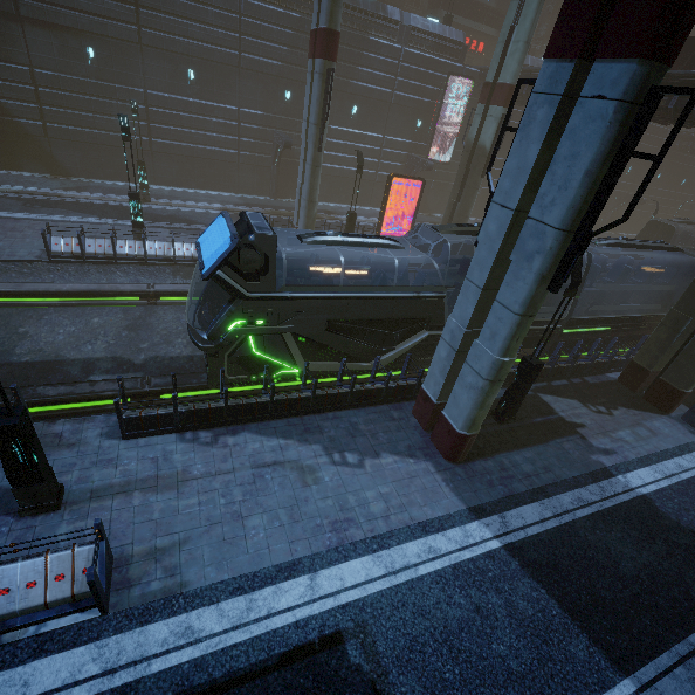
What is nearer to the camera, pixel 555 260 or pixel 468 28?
pixel 555 260

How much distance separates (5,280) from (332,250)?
1569cm

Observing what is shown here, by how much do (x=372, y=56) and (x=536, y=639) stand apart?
35267 mm

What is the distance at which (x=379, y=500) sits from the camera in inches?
358

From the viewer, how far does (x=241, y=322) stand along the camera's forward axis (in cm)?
1016

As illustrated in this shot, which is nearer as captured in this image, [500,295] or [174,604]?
[174,604]

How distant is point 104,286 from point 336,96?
23771mm

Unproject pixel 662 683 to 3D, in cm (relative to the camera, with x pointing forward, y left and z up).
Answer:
(680, -593, -633)

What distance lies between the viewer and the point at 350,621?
22.3ft

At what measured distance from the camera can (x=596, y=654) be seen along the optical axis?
702 centimetres

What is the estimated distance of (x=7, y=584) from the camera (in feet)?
19.5

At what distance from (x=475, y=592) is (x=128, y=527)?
7252mm

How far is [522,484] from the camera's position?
1029 cm

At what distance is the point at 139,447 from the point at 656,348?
18302mm

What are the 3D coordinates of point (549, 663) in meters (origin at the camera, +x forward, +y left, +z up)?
(6.76, -3.76, -5.90)

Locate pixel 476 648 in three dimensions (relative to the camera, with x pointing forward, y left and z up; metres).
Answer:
(6.77, -2.40, -5.60)

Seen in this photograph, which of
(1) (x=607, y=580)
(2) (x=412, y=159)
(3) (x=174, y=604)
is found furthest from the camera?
(2) (x=412, y=159)

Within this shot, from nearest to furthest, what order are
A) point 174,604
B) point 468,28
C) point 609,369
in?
point 174,604 < point 609,369 < point 468,28

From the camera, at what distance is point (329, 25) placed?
1656 cm

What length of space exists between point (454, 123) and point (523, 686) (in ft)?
127

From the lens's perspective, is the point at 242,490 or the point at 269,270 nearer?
the point at 242,490

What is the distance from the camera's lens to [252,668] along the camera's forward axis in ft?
19.7

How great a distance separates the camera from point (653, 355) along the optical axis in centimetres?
1475
